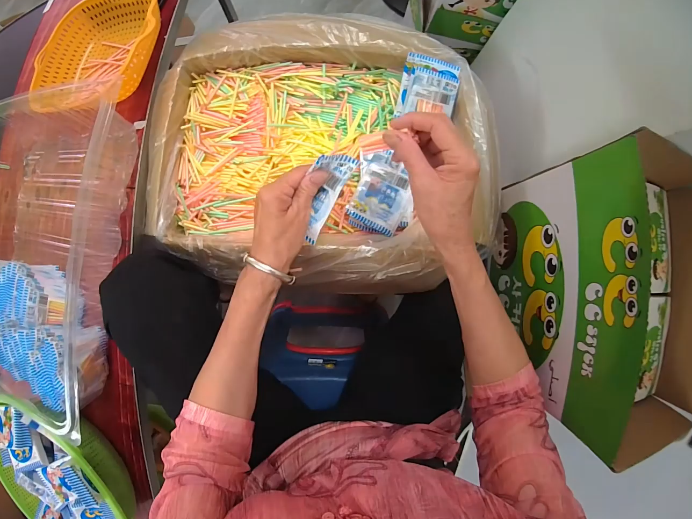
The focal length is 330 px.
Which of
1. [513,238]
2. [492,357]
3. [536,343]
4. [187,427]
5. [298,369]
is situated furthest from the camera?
[298,369]

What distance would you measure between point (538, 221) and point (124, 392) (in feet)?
2.11

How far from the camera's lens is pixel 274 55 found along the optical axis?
38.8 cm

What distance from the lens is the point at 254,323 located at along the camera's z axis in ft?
1.05

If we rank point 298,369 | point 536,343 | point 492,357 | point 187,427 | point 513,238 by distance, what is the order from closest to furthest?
point 187,427 → point 492,357 → point 536,343 → point 513,238 → point 298,369

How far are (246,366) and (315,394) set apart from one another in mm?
245

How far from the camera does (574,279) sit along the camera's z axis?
1.015 feet

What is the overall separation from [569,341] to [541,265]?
10.8cm

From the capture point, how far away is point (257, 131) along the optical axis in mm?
438

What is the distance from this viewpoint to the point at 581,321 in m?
0.29

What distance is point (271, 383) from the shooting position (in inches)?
17.37

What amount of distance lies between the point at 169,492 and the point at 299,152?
44.6cm

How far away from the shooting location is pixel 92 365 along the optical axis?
13.15 inches

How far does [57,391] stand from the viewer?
28.0 centimetres

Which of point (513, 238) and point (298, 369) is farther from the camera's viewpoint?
point (298, 369)

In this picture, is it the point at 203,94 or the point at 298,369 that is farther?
the point at 298,369

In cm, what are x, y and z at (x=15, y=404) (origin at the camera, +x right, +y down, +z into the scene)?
(-47.2, 20.3, 26.3)

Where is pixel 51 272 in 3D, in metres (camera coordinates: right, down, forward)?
(-0.444, 0.009, 0.358)

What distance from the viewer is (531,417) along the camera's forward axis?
274mm

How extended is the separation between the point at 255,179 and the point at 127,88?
23.1 cm

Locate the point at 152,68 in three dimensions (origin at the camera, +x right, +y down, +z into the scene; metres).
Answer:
(-0.268, -0.290, 0.368)

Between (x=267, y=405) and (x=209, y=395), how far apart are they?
0.458 feet
